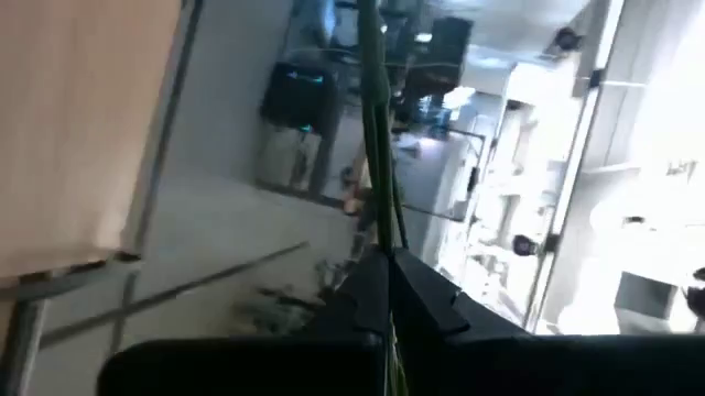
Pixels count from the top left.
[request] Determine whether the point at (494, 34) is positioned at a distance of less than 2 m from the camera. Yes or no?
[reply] No.
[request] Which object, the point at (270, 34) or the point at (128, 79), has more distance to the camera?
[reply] The point at (270, 34).
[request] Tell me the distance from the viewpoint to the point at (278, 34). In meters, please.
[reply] 2.65 m.
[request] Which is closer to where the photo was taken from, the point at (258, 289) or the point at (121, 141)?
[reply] The point at (121, 141).
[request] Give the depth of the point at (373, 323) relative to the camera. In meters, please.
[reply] 0.06 m.
